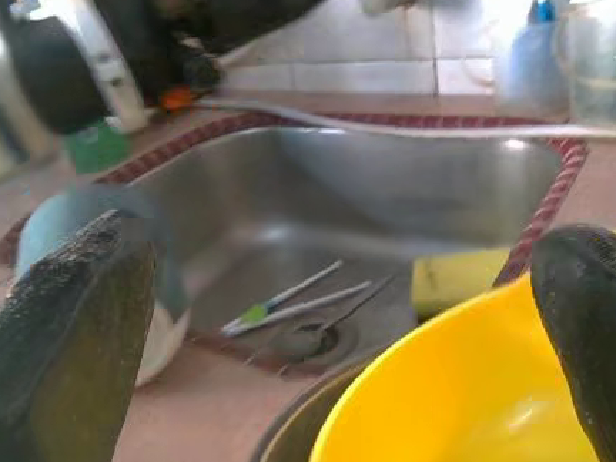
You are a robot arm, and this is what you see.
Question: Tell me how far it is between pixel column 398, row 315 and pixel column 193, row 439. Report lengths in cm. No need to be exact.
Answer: Roughly 33 centimeters

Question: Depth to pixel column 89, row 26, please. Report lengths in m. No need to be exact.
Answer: Roughly 0.19 meters

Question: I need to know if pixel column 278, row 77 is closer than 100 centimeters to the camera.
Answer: Yes

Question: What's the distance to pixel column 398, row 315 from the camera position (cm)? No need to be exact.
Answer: Roughly 55 centimeters

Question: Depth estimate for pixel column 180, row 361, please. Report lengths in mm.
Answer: Roughly 288 millimeters

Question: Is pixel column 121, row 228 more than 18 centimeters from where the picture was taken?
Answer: No

